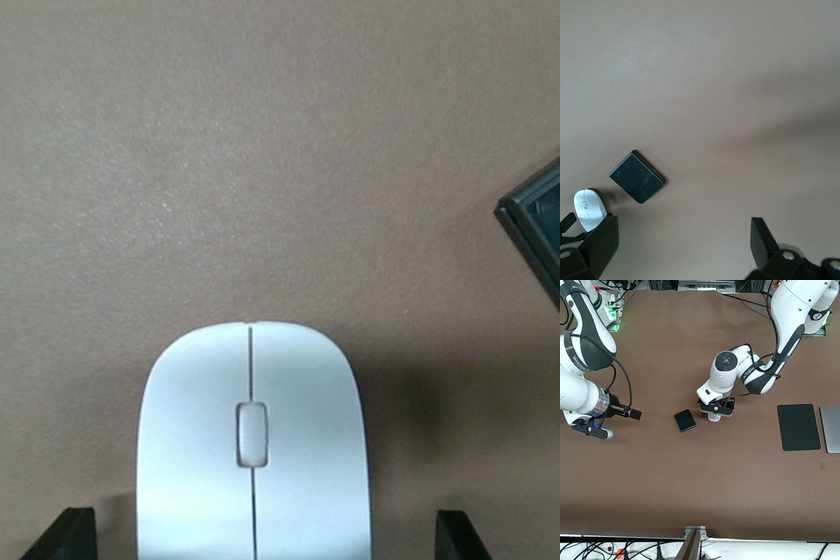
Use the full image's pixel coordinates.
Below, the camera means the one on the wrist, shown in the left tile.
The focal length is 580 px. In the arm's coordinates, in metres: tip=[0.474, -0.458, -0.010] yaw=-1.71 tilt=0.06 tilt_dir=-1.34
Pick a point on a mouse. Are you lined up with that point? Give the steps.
Mouse: at (251, 492)
Going straight down, the gripper lands at: (267, 524)
Offset right in the picture ≈ -0.003 m
Offset up in the picture ≈ 0.017 m
Picture right, in the arm's axes = (cos(yaw), sin(yaw)) = (cos(-1.71), sin(-1.71)) = (-0.139, -0.990)
Picture up, in the arm's axes = (-sin(yaw), cos(yaw)) = (0.990, -0.139)
Move = offset right × picture right + offset up × picture up = -0.003 × (-0.139, -0.990) + 0.017 × (0.990, -0.139) = (0.017, 0.001) m
Target = tip + move = (0.474, -0.458) + (0.017, 0.001) = (0.491, -0.457) m
Distance to move = √(0.017² + 0.001²) = 0.017 m
Lined up (within 0.02 m)? 0.017 < 0.02, so yes
